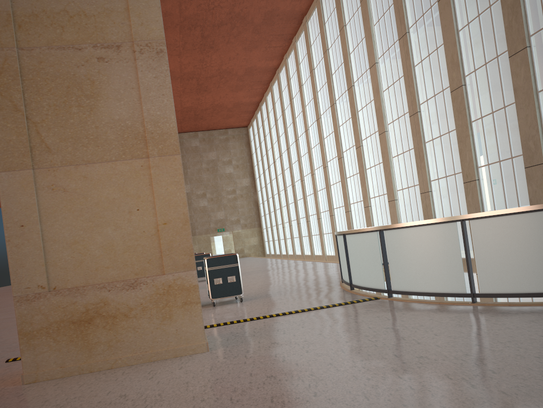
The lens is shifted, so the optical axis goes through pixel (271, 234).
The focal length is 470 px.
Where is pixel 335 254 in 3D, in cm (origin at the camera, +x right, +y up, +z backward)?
(464, -144, -3406)

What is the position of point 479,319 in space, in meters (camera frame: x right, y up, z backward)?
(3.48, -1.42, -7.87)

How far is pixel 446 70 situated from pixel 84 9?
14.5 metres

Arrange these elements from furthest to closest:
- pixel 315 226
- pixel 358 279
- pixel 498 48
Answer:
pixel 315 226 > pixel 498 48 > pixel 358 279

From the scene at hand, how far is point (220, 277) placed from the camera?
14512 mm

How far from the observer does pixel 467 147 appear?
17.4 m

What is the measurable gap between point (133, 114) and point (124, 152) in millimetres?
696

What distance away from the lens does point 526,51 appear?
14014 mm

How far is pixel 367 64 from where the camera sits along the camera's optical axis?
25014 millimetres

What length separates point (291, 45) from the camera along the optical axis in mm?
38027

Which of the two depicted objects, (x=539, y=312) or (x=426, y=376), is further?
(x=539, y=312)

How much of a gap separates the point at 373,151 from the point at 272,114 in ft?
80.9

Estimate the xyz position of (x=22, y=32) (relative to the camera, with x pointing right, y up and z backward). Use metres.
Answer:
(-4.22, 3.42, -7.95)

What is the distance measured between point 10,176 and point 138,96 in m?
2.51

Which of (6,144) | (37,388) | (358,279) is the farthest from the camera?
(358,279)

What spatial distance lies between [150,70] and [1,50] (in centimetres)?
243

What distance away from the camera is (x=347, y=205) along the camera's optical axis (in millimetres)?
30344

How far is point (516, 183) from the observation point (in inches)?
604

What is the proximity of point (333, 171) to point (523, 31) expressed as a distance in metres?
18.8

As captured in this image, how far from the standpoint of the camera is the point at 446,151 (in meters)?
19.0

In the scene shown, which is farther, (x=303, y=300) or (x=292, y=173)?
(x=292, y=173)

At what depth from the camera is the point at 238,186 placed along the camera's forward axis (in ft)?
207

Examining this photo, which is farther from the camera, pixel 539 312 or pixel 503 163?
pixel 503 163
